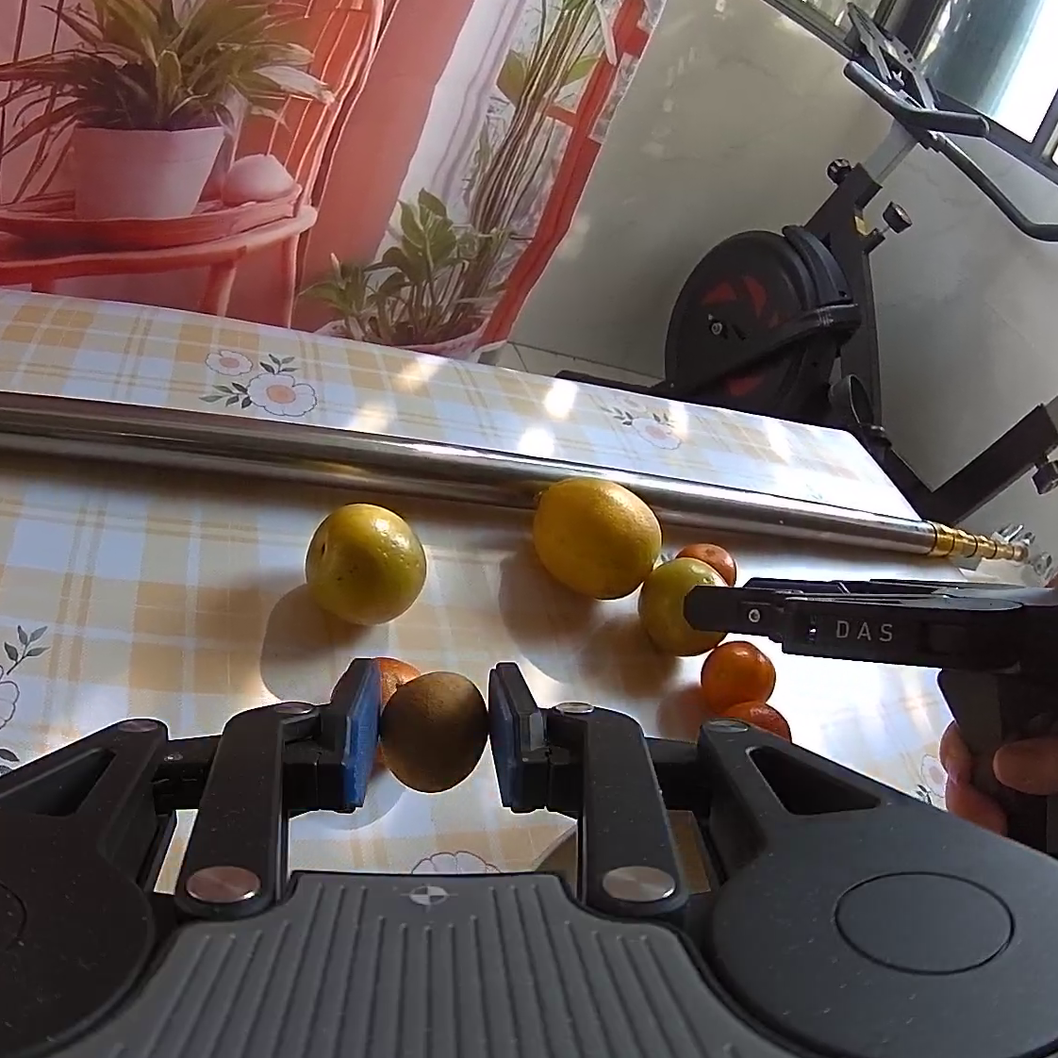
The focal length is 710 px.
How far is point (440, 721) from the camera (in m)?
0.135
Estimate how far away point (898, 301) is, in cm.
118.7
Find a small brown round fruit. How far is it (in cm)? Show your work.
Position in the image: (435, 729)
Opposite edges: (434, 672), (434, 792)
Span in the image = 792 - 672 = 120 px
True span ≈ 2.5 cm
Depth = focal length · true span / span in the image = 710 · 2.5 / 120 = 14.8 cm
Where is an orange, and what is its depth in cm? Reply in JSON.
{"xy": [738, 673], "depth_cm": 29.1}
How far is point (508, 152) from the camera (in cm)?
82.1
